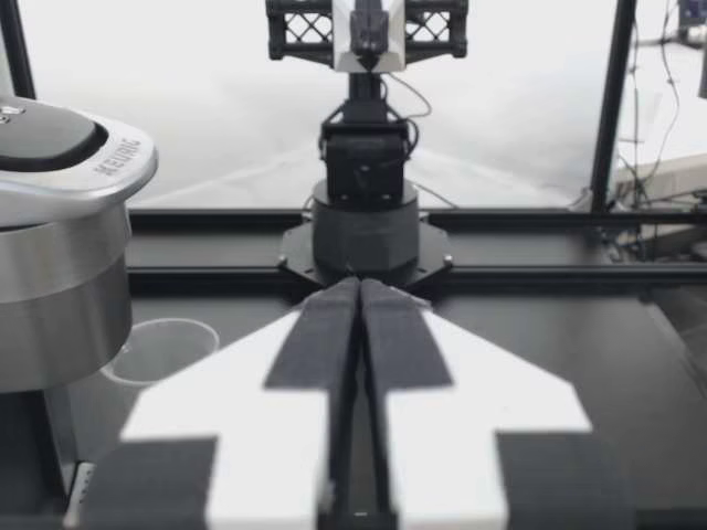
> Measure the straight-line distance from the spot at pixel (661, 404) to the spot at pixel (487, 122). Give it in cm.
49.9 centimetres
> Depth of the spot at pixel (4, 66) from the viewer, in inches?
35.2 inches
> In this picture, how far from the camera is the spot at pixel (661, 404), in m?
0.606 metres
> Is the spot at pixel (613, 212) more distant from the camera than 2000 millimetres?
no
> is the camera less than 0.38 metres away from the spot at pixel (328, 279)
no
